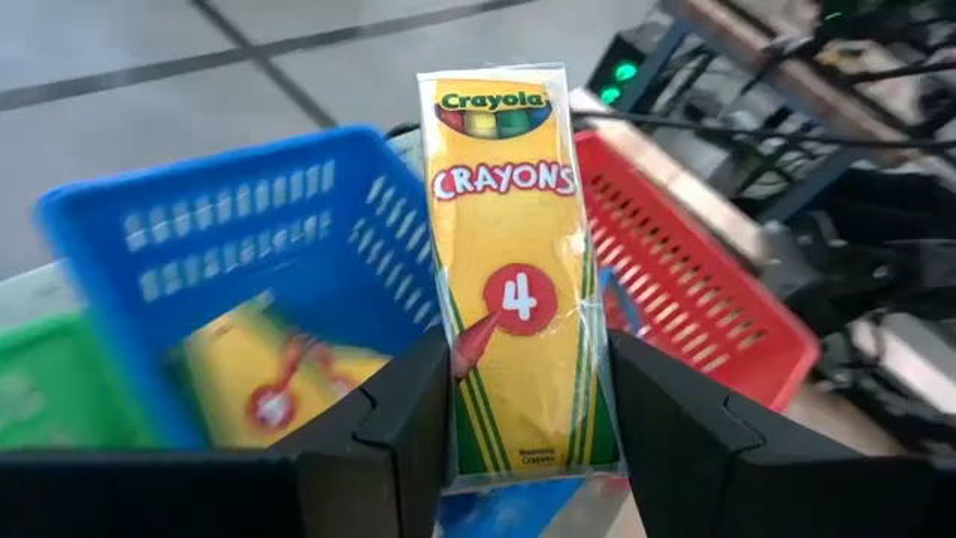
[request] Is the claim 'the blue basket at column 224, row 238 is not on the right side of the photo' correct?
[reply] yes
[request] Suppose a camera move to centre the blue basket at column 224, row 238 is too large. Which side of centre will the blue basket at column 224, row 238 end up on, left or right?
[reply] right
